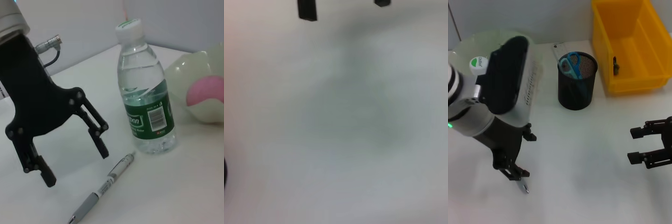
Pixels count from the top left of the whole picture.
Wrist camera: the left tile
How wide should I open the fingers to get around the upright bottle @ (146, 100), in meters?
0.06
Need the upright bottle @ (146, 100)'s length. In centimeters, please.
18
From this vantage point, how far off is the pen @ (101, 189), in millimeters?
411
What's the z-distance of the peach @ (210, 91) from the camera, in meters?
0.44
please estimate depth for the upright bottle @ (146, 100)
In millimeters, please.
406
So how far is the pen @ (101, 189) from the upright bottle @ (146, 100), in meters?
0.13
